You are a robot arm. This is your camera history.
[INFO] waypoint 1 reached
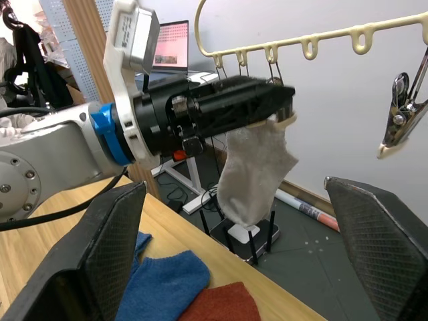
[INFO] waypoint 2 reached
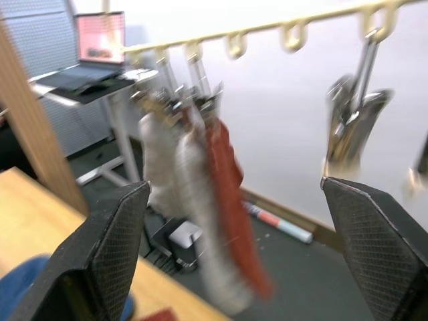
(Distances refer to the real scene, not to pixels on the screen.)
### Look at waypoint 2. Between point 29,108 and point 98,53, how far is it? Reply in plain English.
Point 29,108 lies at a distance from point 98,53 of about 963mm.

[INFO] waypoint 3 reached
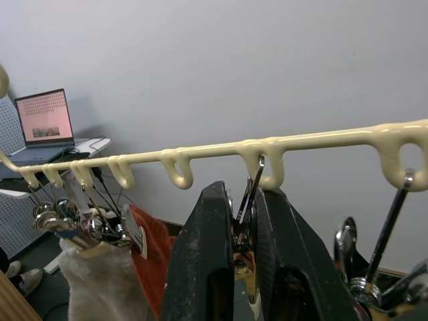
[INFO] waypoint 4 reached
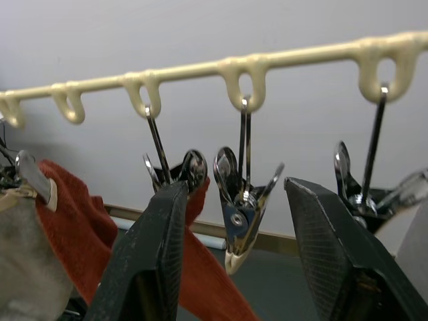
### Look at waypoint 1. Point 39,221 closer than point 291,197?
Yes

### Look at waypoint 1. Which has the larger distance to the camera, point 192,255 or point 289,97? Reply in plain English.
Of point 192,255 and point 289,97, the more remote from the camera is point 192,255.

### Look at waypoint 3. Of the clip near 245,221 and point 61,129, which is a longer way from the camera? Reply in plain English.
Comparing point 61,129 and the clip near 245,221, the more distant object is point 61,129.

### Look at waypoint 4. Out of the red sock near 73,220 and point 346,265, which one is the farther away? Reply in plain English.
Comparing point 346,265 and the red sock near 73,220, the more distant object is the red sock near 73,220.

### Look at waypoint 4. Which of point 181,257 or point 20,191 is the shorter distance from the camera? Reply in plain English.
Between point 20,191 and point 181,257, the nearer to the camera turns out to be point 181,257.

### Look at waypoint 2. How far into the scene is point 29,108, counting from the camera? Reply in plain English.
Looking through the camera, point 29,108 is about 412mm away.

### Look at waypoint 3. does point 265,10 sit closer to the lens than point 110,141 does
Yes

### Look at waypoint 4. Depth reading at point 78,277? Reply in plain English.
The z-distance from the camera to point 78,277 is 163mm.

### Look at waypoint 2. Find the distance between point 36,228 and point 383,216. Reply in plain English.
A string stretched from point 36,228 to point 383,216 would measure 440mm.

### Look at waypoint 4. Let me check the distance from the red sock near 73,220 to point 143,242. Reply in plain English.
The distance separating the red sock near 73,220 and point 143,242 is roughly 128mm.

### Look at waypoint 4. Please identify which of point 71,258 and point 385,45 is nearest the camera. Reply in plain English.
Looking at point 71,258 and point 385,45, the camera sits closer to point 385,45.

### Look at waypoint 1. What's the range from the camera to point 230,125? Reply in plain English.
Relative to the camera, point 230,125 sits at a depth of 186mm.

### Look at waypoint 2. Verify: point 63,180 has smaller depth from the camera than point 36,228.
No

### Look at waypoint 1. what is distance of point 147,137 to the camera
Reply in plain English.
The distance between the lens and point 147,137 is 183mm.

